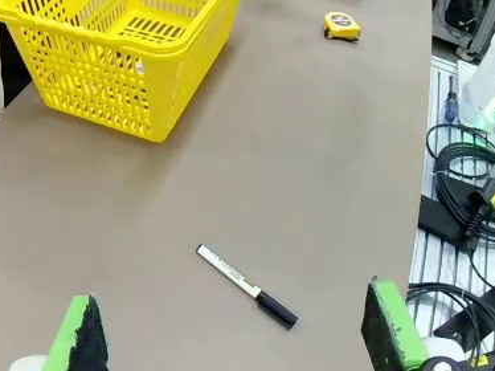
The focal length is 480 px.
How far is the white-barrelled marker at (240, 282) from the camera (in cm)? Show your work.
Real size ≈ 13.6 cm
Opposite edges: (197, 249), (294, 324)
Apparent size = √((294 − 197)² + (324 − 249)²) = 123 px
Depth = focal length × real size / apparent size = 480 × 13.6 / 123 = 53.1 cm
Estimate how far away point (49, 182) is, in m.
0.584
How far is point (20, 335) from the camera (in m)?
0.451
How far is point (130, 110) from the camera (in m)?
0.587
